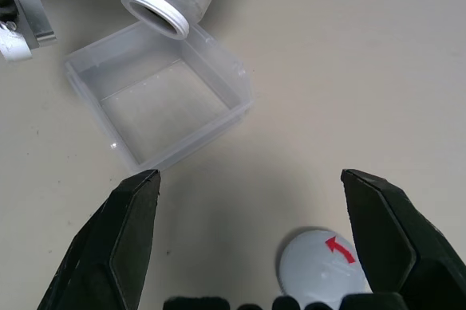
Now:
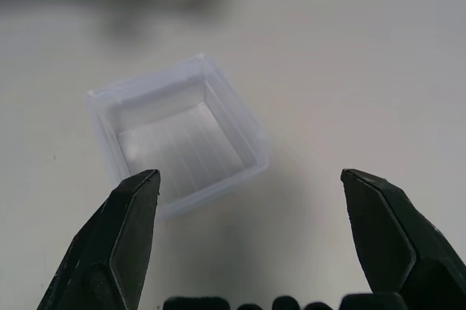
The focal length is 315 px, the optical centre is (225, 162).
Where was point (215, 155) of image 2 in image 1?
[203, 108]
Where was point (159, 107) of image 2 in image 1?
[139, 68]
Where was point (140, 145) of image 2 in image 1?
[125, 109]
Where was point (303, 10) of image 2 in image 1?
out of view
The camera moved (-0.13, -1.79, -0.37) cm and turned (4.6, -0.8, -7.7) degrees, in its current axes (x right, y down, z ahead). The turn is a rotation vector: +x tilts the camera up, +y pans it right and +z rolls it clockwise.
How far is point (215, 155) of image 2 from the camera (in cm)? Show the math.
In image 1: (203, 108)
Lens distortion: small
Corrected for the turn = (203, 108) rotated by (-4.6, 0.8, 7.7) degrees = (213, 132)
Disparity in y = 132 - 155 = -23 px
Pixels from centre = 132 - 162 = -30 px
Depth = (focal length * move down - pixels from centre * move ahead) / disparity = (315 * (-1.79) - (-30) * (-0.37)) / (-23) = (-563.85 - 11.1) / (-23) = -574.95 / (-23) = 25.0 cm
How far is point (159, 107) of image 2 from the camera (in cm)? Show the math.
In image 1: (139, 68)
Lens distortion: small
Corrected for the turn = (139, 68) rotated by (-4.6, 0.8, 7.7) degrees = (157, 85)
Disparity in y = 85 - 107 = -22 px
Pixels from centre = 85 - 162 = -77 px
Depth = (focal length * move down - pixels from centre * move ahead) / disparity = (315 * (-1.79) - (-77) * (-0.37)) / (-22) = (-563.85 - 28.49) / (-22) = -592.34 / (-22) = 26.9 cm
